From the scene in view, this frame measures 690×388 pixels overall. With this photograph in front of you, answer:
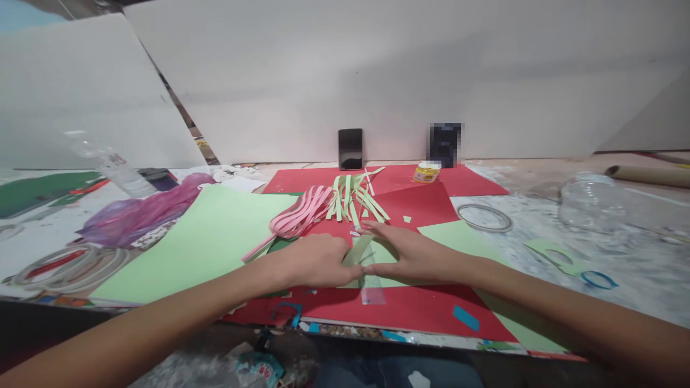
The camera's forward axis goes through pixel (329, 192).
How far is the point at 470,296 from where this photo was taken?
0.213m

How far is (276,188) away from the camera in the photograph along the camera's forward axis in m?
0.493

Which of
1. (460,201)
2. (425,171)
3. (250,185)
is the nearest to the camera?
(460,201)

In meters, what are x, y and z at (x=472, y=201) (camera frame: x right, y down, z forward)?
(0.315, 0.025, 0.375)

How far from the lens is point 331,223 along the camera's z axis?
1.127 ft

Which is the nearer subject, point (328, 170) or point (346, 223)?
point (346, 223)

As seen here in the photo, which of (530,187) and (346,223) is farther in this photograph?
(530,187)

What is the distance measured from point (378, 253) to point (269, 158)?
566mm

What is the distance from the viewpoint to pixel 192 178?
45.9 centimetres

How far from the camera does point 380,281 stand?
0.790ft

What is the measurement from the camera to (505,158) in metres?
0.530

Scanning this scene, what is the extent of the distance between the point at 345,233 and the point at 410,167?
369 mm

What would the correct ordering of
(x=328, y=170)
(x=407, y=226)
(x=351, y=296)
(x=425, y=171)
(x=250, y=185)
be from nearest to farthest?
(x=351, y=296), (x=407, y=226), (x=425, y=171), (x=250, y=185), (x=328, y=170)

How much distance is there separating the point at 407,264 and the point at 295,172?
47.5 cm

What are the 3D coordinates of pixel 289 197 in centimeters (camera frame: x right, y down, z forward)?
(-10.2, 1.7, 43.9)

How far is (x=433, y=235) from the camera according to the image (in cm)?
30.1

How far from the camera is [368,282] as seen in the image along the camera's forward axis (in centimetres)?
23.8

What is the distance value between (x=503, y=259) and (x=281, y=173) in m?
0.574

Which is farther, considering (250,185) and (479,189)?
(250,185)

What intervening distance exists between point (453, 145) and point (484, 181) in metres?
0.146

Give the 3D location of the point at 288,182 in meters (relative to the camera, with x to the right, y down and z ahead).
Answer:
(-0.124, -0.040, 0.521)

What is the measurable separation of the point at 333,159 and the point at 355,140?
0.424 feet

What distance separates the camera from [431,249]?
225 millimetres
